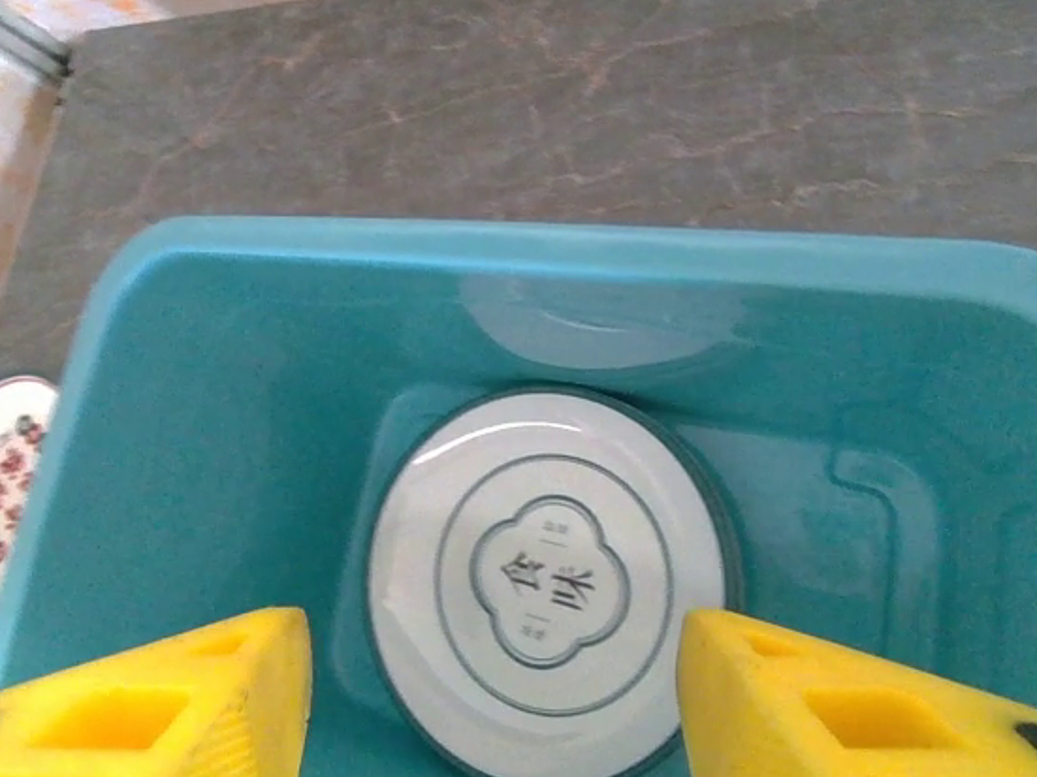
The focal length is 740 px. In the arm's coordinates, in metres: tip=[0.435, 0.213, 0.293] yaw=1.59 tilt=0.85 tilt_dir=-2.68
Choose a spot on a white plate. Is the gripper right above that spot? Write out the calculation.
White plate: at (546, 542)
Spot straight below the gripper: (756, 601)
Offset right in the image ≈ -0.089 m
Offset up in the image ≈ 0.027 m
Image right, in the arm's axes = (cos(yaw), sin(yaw)) = (cos(1.59), sin(1.59)) = (-0.019, 1.000)
Image up, in the arm's axes = (-sin(yaw), cos(yaw)) = (-1.000, -0.019)
Move = offset right × image right + offset up × image up = -0.089 × (-0.019, 1.000) + 0.027 × (-1.000, -0.019) = (-0.025, -0.090) m
Target = tip + move = (0.435, 0.213) + (-0.025, -0.090) = (0.410, 0.123) m
Length of the move = √((-0.025)² + (-0.090)²) = 0.093 m
Lined up (within 0.02 m)? 0.093 ≥ 0.02, so no
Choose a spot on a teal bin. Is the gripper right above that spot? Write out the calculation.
Teal bin: at (876, 396)
Spot straight below the gripper: (756, 601)
Offset right in the image ≈ 0.055 m
Offset up in the image ≈ 0.068 m
Image right, in the arm's axes = (cos(yaw), sin(yaw)) = (cos(1.59), sin(1.59)) = (-0.019, 1.000)
Image up, in the arm's axes = (-sin(yaw), cos(yaw)) = (-1.000, -0.019)
Move = offset right × image right + offset up × image up = 0.055 × (-0.019, 1.000) + 0.068 × (-1.000, -0.019) = (-0.069, 0.054) m
Target = tip + move = (0.435, 0.213) + (-0.069, 0.054) = (0.366, 0.267) m
Length of the move = √((-0.069)² + 0.054²) = 0.088 m
Lined up (within 0.02 m)? 0.088 ≥ 0.02, so no
